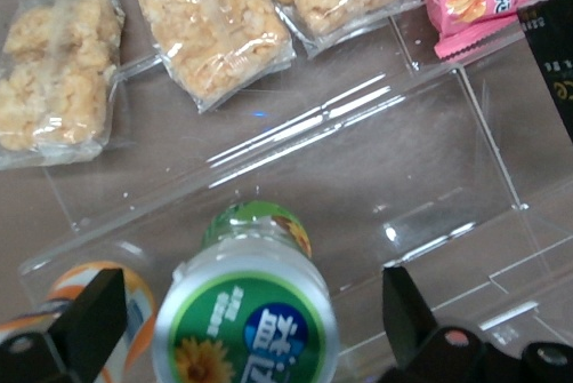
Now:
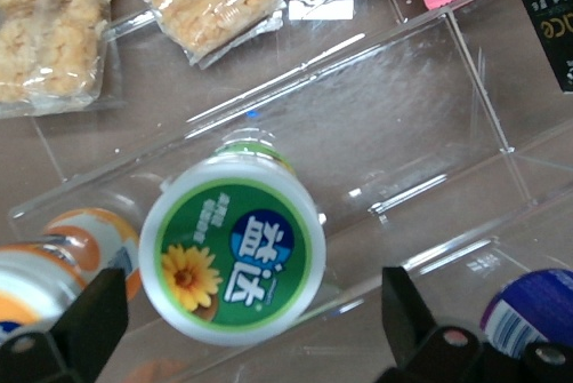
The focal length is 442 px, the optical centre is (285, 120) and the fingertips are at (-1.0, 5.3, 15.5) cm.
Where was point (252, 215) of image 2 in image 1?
[266, 308]
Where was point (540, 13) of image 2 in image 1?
[553, 74]
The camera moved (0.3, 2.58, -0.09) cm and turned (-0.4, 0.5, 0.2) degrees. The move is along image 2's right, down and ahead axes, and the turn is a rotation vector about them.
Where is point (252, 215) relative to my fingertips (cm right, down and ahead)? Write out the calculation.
Same point in image 1: (266, 308)
Lens distortion: small
Without the rotation = (266, 308) rotated by (0.4, -0.5, -0.2) degrees = (263, 305)
Disparity in y = 305 - 215 = 90 px
Pixels from centre = 305 - 120 = 185 px
Depth = (focal length * move down - pixels from centre * move ahead) / disparity = (442 * 2.58 - 185 * (-0.09)) / 90 = (1140.36 - (-16.65)) / 90 = 1157.01 / 90 = 12.9 cm
Right of the camera = (x - centre x) * depth / focal length = (252 - 285) * 12.9 / 442 = -1.0 cm
Down from the camera = (y - centre y) * depth / focal length = (215 - 120) * 12.9 / 442 = 2.8 cm
Offset = (right, down, depth) - fingertips = (-1.0, 2.8, 12.9) - (-1.0, 5.3, 15.5) = (0.0, -2.5, -2.6) cm
Would closing now pinch that exact spot? no
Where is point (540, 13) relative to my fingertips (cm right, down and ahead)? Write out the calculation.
Same point in image 1: (553, 74)
Lens distortion: small
Without the rotation = (553, 74) rotated by (0.4, -0.5, -0.2) degrees = (548, 70)
Disparity in y = 70 - 13 = 57 px
Pixels from centre = 70 - 120 = -50 px
Depth = (focal length * move down - pixels from centre * move ahead) / disparity = (442 * 2.58 - (-50) * (-0.09)) / 57 = (1140.36 - 4.5) / 57 = 1135.86 / 57 = 19.9 cm
Right of the camera ~ 11.6 cm
Down from the camera ~ -4.9 cm
Offset = (right, down, depth) - fingertips = (11.6, -4.9, 19.9) - (-1.0, 5.3, 15.5) = (12.6, -10.2, 4.4) cm
Would closing now pinch that exact spot? no
